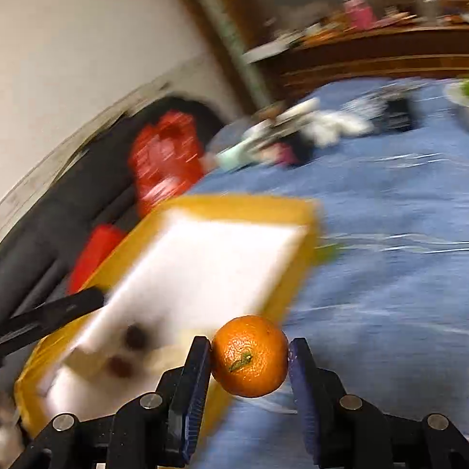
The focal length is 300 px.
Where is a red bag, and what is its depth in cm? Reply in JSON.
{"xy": [164, 161], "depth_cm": 88.1}
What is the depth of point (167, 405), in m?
0.077
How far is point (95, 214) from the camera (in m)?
1.068
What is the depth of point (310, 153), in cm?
39.1
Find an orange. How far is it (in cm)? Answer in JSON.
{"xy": [249, 348], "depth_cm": 11.5}
